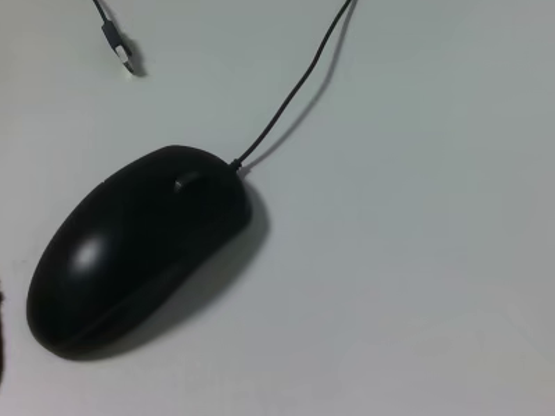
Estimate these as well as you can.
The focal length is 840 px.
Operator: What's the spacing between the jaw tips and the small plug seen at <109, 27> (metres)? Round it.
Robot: 0.38 metres.
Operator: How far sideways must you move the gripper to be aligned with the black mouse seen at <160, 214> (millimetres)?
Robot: From here, 54 millimetres left.
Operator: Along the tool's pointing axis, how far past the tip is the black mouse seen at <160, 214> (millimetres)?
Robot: About 228 millimetres, forward only.
